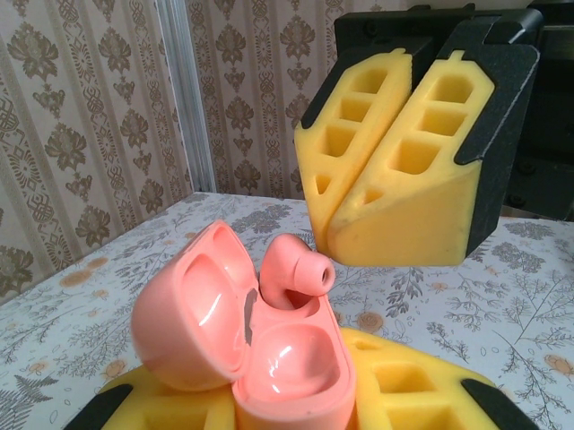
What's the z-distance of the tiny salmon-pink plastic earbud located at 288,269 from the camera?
9.3 cm
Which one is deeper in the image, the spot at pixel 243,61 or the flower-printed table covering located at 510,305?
the spot at pixel 243,61
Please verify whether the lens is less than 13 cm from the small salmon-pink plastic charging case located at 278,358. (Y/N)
Y
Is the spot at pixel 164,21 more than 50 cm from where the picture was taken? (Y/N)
Y
